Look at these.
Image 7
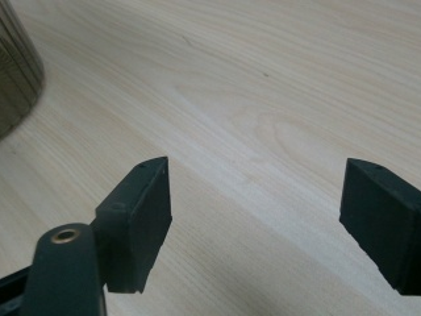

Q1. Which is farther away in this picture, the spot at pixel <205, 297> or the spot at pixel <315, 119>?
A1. spot at pixel <315, 119>

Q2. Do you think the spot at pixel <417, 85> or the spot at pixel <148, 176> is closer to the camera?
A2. spot at pixel <148, 176>

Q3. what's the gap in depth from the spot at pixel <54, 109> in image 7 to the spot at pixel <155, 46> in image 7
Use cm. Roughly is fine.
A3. 4

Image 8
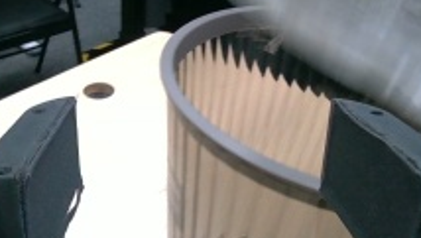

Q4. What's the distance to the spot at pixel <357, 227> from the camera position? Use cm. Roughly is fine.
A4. 10

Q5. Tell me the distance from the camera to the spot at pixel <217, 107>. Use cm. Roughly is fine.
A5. 34

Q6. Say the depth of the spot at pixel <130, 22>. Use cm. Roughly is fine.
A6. 186

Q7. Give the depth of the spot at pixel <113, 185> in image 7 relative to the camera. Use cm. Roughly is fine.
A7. 19

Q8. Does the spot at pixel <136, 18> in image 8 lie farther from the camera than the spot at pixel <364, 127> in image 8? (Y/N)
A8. Y

